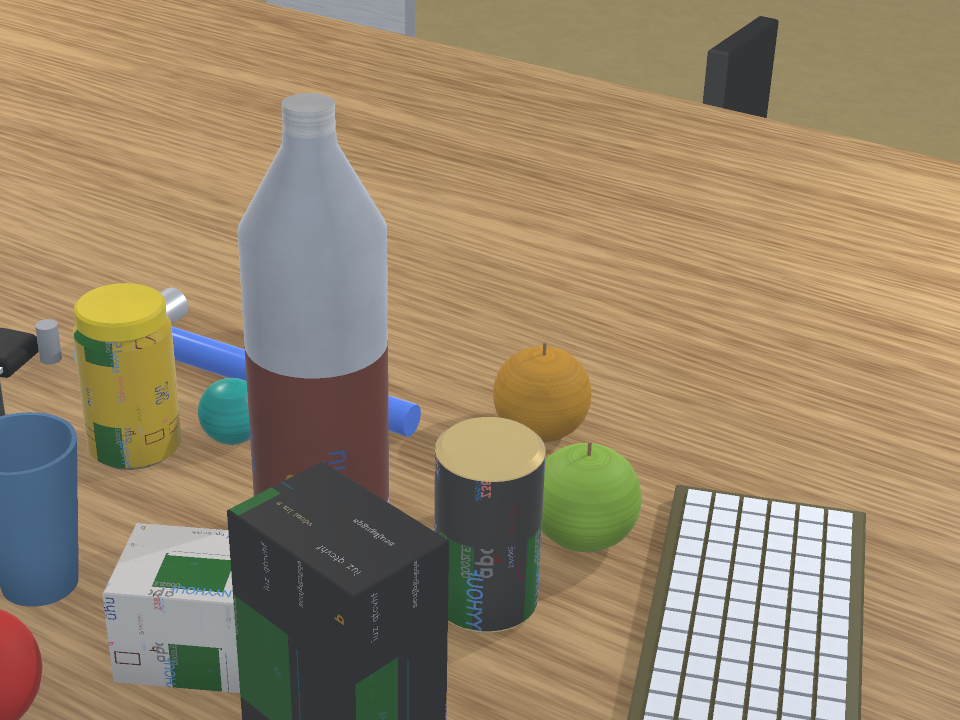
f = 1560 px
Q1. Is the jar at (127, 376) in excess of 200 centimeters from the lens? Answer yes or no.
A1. No.

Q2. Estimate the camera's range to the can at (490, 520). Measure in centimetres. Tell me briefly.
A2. 91.8 centimeters, roughly.

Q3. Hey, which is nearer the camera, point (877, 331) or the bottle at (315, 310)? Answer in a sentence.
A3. Pretty sure it's the bottle at (315, 310).

